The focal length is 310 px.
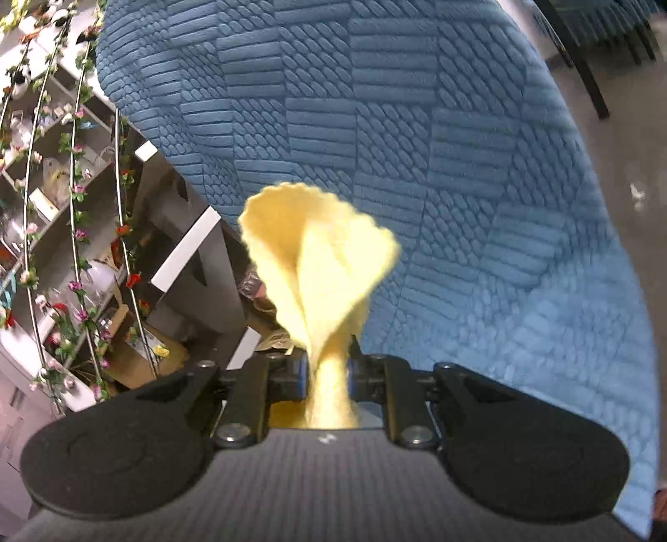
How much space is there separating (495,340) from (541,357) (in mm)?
42

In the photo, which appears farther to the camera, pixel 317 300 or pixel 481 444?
pixel 317 300

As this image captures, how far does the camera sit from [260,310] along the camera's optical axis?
0.950 m

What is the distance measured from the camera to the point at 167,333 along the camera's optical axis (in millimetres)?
869

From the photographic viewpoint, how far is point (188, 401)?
6.3 cm

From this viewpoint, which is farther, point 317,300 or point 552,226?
point 552,226

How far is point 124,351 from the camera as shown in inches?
29.51

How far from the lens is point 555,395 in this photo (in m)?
0.145

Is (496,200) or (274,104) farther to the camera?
(274,104)

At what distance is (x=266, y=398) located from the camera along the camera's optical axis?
71mm

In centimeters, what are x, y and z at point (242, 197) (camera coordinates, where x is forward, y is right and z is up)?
(31.3, -8.6, 7.5)

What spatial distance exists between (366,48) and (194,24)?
15.8 cm

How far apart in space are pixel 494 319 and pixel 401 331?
9.6 cm

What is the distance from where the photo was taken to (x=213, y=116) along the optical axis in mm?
253

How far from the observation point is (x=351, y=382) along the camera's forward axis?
0.299ft

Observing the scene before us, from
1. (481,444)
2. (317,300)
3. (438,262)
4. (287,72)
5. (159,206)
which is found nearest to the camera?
(481,444)

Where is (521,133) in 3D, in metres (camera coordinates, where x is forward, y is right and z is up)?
(0.156, 0.126, 0.087)

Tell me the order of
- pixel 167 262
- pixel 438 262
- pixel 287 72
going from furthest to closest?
1. pixel 167 262
2. pixel 438 262
3. pixel 287 72

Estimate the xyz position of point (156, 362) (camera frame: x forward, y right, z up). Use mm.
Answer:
(472, -294, -163)

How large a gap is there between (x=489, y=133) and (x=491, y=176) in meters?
0.031

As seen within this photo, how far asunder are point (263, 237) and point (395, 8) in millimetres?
162

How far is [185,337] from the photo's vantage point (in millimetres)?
876

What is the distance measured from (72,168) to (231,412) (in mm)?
640
